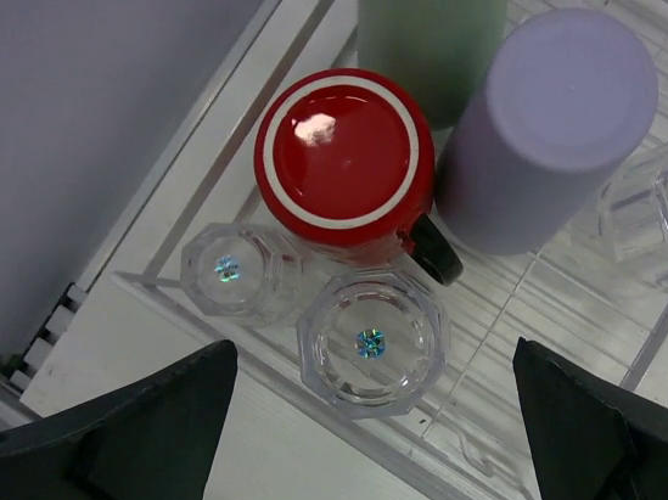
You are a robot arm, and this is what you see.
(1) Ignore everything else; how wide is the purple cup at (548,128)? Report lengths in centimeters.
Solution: 6.1
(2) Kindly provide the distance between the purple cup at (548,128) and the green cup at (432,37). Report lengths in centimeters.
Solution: 7.7
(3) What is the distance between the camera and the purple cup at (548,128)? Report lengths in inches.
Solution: 6.6
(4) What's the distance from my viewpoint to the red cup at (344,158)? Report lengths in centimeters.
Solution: 21.2
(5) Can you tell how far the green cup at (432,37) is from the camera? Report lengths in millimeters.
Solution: 207
